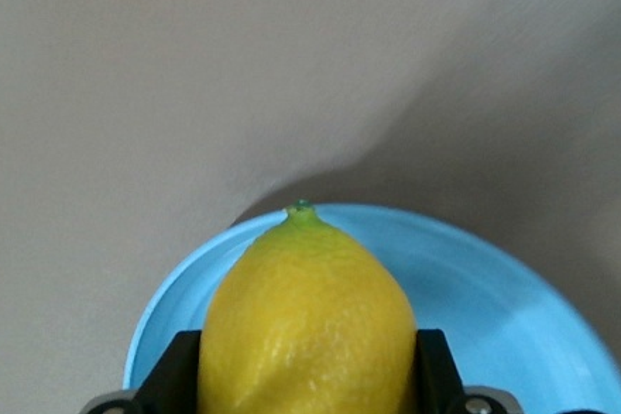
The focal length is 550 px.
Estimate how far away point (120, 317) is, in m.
0.246
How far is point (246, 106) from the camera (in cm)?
21.5
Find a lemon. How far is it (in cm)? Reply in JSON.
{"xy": [306, 352], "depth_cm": 12.9}
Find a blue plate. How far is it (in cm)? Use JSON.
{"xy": [517, 338], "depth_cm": 19.6}
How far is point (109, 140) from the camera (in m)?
0.231
